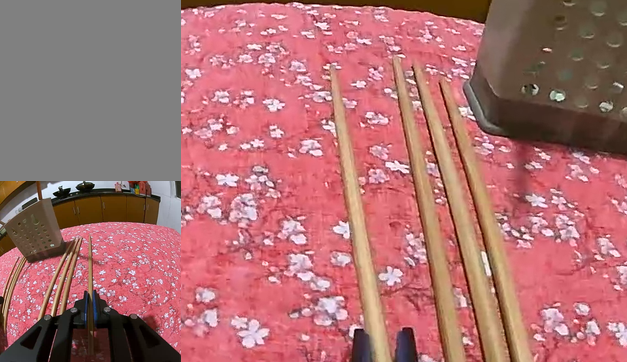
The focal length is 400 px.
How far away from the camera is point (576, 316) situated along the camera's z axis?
145 mm

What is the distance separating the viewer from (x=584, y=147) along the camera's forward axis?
23.6cm

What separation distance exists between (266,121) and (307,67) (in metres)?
0.06

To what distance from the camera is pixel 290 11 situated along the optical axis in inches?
12.24

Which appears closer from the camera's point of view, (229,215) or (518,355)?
(518,355)

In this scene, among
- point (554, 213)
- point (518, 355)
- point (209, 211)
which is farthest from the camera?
point (554, 213)

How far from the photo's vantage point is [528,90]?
0.683 ft

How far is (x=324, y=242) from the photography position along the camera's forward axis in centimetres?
15.1

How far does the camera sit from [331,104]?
0.22m

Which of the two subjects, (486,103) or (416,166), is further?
(486,103)

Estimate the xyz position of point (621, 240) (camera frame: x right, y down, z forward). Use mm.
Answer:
(110, 26, 182)

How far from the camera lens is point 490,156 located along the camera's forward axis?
209 millimetres

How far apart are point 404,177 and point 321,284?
6.8cm

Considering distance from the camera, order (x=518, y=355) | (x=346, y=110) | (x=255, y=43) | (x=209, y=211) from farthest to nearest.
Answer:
(x=255, y=43) > (x=346, y=110) > (x=209, y=211) > (x=518, y=355)

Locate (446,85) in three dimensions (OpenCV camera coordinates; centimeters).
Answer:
(2.7, -6.1, 25.0)

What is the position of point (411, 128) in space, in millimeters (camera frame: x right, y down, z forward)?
(4, -27, 208)

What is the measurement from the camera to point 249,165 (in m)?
0.17

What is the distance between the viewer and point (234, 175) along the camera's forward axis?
169 mm

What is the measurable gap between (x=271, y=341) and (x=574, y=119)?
7.85 inches

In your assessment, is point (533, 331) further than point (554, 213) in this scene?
No

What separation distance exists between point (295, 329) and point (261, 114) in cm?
12.5

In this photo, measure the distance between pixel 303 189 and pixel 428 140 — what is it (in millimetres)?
73

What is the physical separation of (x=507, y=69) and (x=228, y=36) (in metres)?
0.20
